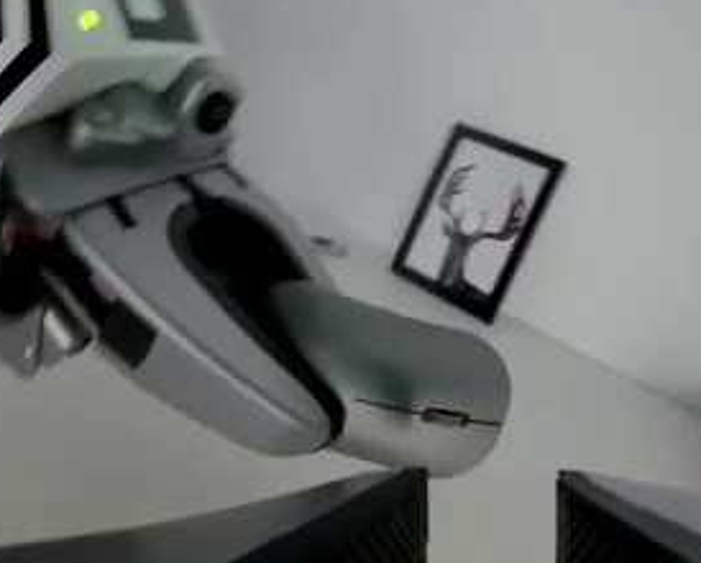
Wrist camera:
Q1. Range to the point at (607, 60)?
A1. 0.319 meters.

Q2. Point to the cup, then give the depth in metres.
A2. I can't see the cup here.

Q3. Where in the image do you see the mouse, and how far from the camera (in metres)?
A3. (418, 405), 0.129 meters

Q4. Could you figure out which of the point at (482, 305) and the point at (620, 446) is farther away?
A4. I'd go with the point at (482, 305).

